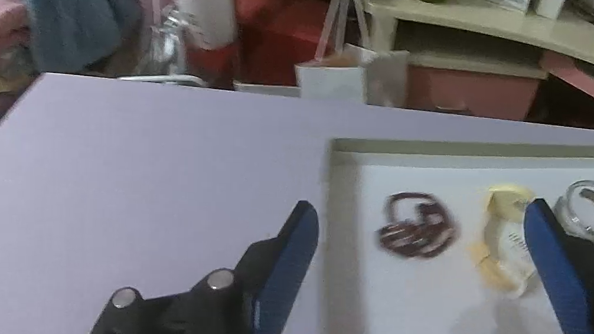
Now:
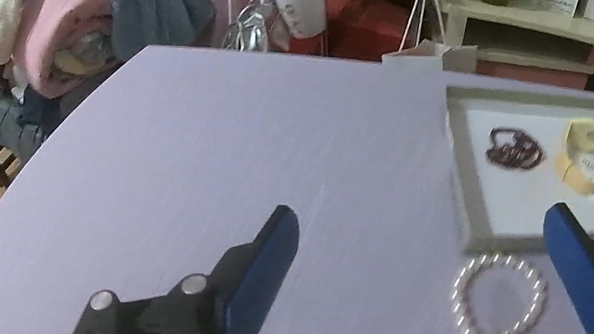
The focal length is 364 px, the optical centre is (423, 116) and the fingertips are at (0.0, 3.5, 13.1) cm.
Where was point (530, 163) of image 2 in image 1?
[435, 248]
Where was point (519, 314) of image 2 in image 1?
out of view
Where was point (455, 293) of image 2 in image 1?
out of view
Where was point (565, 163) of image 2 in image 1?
[480, 255]
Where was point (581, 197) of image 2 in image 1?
[500, 294]
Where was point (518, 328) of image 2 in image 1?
out of view
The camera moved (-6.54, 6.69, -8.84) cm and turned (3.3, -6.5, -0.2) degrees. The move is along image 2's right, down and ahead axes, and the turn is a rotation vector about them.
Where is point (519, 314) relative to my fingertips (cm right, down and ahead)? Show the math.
In image 1: out of view, so can't triangulate
Estimated depth ≈ 21.1 cm
Right of the camera ≈ 6.4 cm
Down from the camera ≈ 13.2 cm
Offset = (right, down, depth) - fingertips = (6.4, 13.2, 21.1) - (0.0, 3.5, 13.1) = (6.4, 9.7, 8.0) cm
Between the fingers? no
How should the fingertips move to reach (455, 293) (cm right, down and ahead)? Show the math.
In image 1: out of view, so can't triangulate
Estimated depth ≈ 22.1 cm
Right of the camera ≈ 2.2 cm
Down from the camera ≈ 11.7 cm
Offset = (right, down, depth) - fingertips = (2.2, 11.7, 22.1) - (0.0, 3.5, 13.1) = (2.2, 8.2, 9.0) cm
Between the fingers? no
